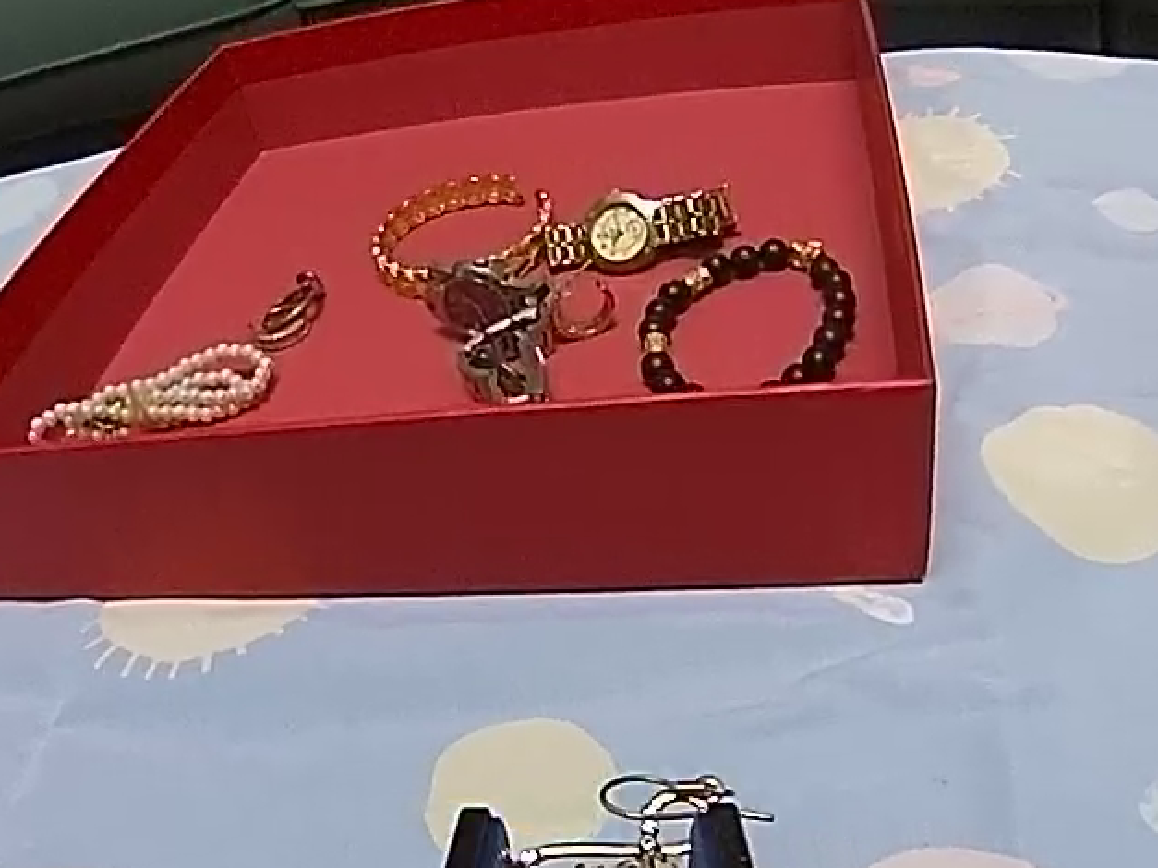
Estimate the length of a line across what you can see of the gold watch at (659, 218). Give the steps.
Real span ~ 5.6 cm
Edge pixels: (540, 259), (727, 196)
Span in the image = sqrt((727 - 540)**2 + (259 - 196)**2) = 197 px
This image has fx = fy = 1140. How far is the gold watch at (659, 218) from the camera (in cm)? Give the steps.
Distance = focal length * real span / span in the image = 1140 * 5.6 / 197 = 32.4 cm
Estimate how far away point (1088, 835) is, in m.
0.170
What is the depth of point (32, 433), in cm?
28.1
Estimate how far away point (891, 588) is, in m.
0.215
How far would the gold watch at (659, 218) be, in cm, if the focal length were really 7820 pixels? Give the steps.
Distance = focal length * real span / span in the image = 7820 * 5.6 / 197 = 222.3 cm
